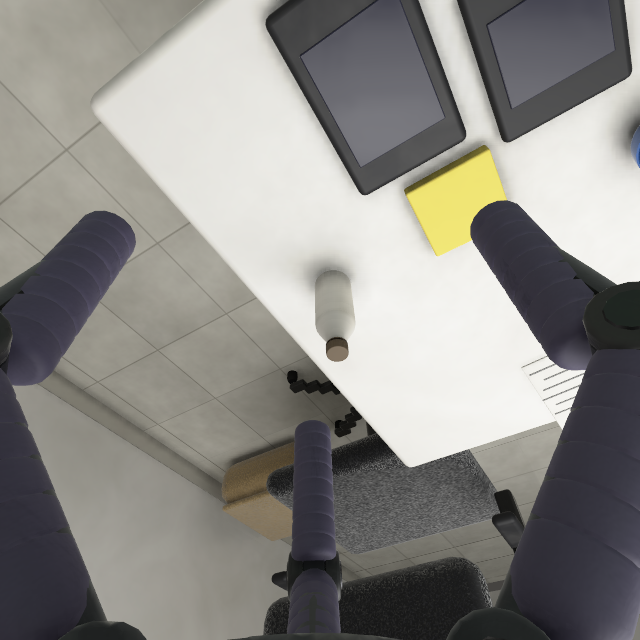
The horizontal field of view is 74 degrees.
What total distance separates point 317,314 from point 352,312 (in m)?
0.04

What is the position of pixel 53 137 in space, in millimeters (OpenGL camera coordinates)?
(-736, 504, -1171)

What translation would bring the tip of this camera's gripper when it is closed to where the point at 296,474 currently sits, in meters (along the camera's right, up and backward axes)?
(-0.004, -0.056, -0.018)

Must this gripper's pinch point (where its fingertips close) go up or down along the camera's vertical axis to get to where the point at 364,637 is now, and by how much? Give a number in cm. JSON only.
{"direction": "down", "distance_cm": 4.0}

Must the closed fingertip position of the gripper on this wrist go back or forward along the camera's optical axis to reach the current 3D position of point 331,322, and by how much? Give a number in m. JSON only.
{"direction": "forward", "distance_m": 0.371}

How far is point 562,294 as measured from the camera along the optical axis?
7.6cm

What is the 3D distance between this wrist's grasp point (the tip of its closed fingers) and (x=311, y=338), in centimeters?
52.6

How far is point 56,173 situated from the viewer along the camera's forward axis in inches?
48.62

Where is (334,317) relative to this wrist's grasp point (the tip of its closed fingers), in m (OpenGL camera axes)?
(0.021, 0.001, -0.373)

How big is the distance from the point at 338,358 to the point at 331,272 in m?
0.14

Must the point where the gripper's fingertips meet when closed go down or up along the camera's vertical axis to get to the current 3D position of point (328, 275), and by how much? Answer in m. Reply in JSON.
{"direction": "up", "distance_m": 0.057}

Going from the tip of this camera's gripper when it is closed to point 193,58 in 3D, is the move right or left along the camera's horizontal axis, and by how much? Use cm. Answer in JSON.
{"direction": "left", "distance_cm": 12.0}

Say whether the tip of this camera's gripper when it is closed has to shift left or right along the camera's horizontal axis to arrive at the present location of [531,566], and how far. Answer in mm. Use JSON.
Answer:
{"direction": "right", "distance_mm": 30}

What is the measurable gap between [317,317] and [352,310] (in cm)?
4.5

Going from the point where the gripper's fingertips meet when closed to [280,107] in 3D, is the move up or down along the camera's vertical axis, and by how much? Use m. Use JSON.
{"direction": "up", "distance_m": 0.221}

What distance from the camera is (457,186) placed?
486 mm

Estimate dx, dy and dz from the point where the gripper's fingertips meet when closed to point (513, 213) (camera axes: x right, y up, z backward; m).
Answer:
(0.049, 0.023, 0.030)

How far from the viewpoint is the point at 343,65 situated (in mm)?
406

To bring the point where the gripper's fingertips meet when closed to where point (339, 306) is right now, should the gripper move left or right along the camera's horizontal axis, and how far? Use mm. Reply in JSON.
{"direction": "right", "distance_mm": 27}

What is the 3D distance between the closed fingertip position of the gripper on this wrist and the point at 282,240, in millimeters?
430
